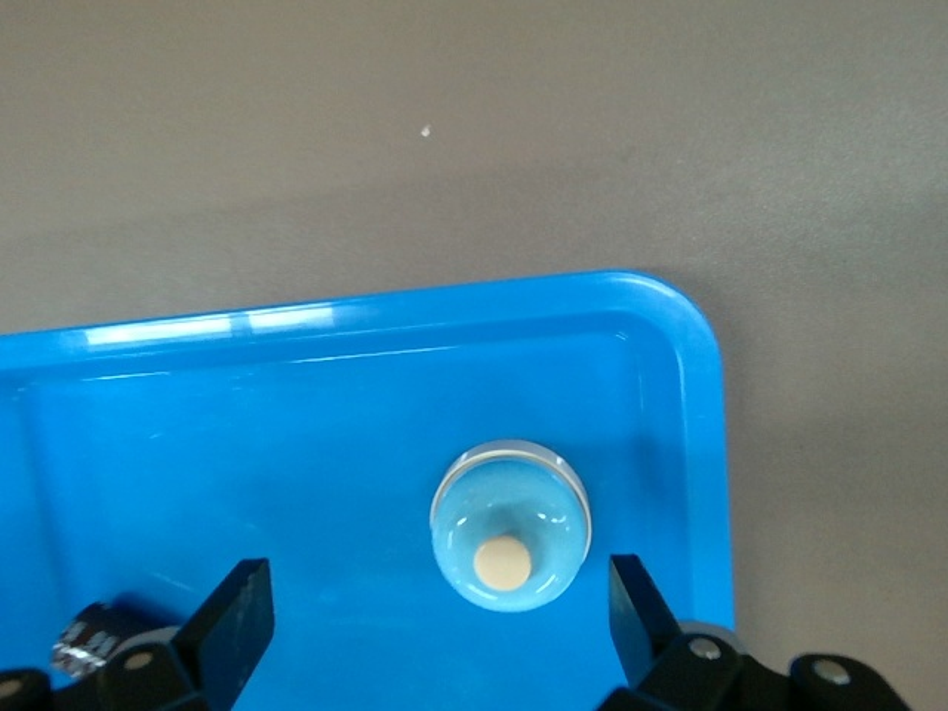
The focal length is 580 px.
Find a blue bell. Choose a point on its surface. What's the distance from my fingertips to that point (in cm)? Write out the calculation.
Where the fingertips would meet: at (439, 566), depth ≈ 16.4 cm
Blue bell: at (508, 528), depth ≈ 20.2 cm
Forward = object depth - fingertip depth = 20.2 - 16.4 = 3.8 cm
Right of the fingertips ≈ 2.2 cm
Down from the fingertips ≈ 0.0 cm
Straight-line distance = √(forward² + right² + down²) = √(3.8² + 2.2² + 0.0²) = 4.4 cm
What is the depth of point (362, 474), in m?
0.25
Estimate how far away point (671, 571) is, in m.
0.22
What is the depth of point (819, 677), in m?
0.09
